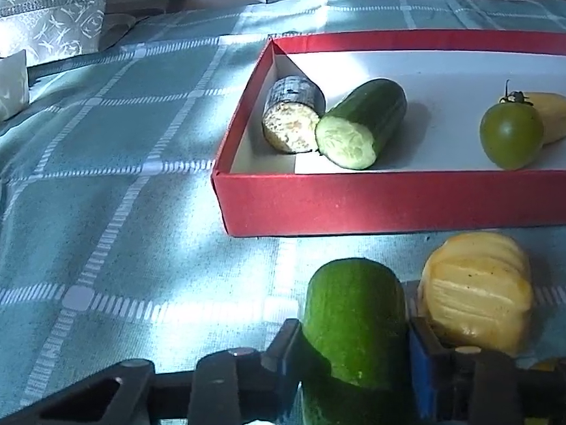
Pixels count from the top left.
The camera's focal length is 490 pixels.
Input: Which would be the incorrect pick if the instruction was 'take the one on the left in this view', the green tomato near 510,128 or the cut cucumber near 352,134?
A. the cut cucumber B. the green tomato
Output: B. the green tomato
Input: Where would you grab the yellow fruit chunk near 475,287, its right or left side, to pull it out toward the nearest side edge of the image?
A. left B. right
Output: B. right
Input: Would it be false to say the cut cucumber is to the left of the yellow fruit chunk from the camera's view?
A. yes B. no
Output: B. no
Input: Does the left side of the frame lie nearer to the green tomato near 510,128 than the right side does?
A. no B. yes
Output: A. no
